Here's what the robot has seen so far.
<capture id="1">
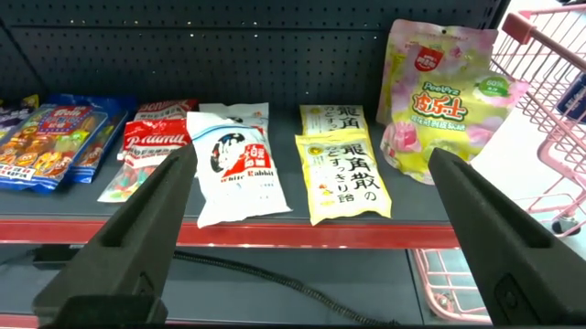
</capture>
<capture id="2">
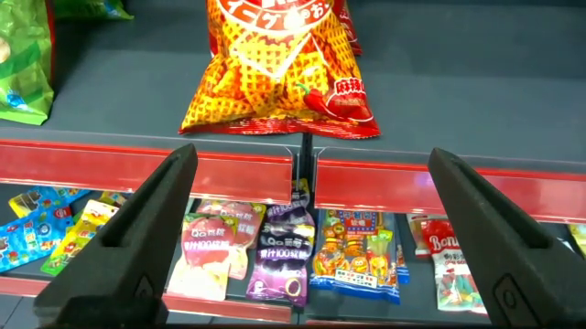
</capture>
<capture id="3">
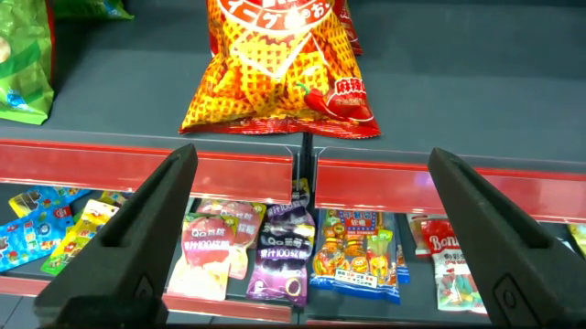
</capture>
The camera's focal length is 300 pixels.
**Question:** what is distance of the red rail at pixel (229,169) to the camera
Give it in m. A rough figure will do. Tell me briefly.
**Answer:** Roughly 0.23 m.

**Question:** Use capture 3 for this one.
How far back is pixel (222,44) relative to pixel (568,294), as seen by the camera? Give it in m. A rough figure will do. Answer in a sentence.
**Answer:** Pixel (222,44) is farther by 0.14 m.

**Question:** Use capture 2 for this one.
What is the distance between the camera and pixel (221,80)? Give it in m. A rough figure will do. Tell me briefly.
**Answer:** Somewhere near 0.21 m.

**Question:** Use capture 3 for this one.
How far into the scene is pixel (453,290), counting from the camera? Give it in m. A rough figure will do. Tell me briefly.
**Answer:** About 0.54 m from the camera.

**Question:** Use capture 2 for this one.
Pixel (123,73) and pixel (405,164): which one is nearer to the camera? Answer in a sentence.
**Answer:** That's pixel (405,164).

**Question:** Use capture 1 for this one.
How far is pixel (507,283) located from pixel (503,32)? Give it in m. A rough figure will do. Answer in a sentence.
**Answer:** They're about 0.59 m apart.

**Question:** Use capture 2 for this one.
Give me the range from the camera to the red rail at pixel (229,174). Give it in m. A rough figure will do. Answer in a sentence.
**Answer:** The red rail at pixel (229,174) sits about 0.23 m away.

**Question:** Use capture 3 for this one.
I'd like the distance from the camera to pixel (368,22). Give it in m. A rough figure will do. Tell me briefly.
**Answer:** Estimated at 0.37 m.

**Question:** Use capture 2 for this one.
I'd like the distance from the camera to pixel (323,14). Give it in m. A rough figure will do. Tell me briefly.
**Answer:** About 0.20 m from the camera.

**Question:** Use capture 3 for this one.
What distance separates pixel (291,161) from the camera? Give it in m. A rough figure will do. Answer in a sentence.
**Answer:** I'd say 0.23 m.

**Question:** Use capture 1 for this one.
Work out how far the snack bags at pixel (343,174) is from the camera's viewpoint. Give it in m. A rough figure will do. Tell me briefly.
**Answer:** 0.49 m from the camera.

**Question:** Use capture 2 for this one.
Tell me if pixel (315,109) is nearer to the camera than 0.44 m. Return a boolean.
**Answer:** true

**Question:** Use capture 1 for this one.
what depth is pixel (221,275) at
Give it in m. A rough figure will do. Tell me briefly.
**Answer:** 0.78 m, roughly.

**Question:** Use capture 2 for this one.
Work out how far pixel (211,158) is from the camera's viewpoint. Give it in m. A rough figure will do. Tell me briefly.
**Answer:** Looks like 0.23 m.

